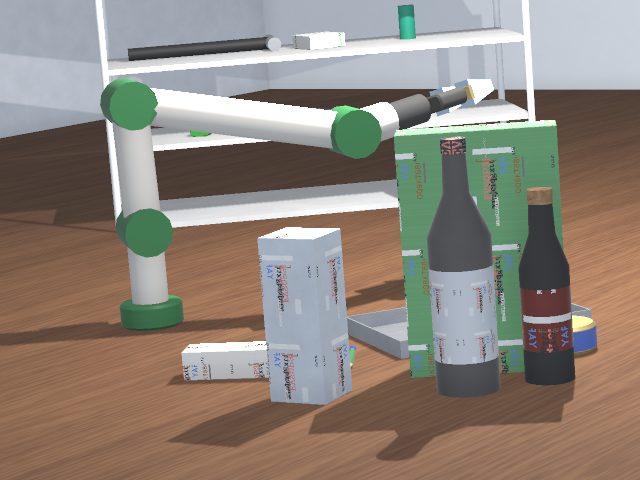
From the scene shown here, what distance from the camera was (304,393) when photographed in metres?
2.25

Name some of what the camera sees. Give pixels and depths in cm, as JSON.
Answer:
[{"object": "box", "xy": [305, 315], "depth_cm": 222.5}]

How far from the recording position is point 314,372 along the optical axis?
7.327 ft

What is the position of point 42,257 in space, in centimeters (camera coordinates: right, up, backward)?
(-49.8, -3.1, -340.2)

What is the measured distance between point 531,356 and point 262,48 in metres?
1.64

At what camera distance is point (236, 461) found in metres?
2.03

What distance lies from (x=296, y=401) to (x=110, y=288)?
0.87 metres

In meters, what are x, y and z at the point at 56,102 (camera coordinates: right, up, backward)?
(-0.780, 0.407, -5.619)

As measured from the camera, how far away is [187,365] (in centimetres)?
240.3

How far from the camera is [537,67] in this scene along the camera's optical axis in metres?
5.65

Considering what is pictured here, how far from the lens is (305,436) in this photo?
2109 mm

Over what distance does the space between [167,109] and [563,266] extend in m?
0.71

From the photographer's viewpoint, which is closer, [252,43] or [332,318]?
[332,318]

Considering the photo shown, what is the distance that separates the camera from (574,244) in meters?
3.13

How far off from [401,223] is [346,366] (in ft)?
0.61

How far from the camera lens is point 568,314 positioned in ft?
7.36

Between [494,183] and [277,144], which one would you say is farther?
[277,144]

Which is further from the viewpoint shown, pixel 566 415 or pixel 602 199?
pixel 602 199
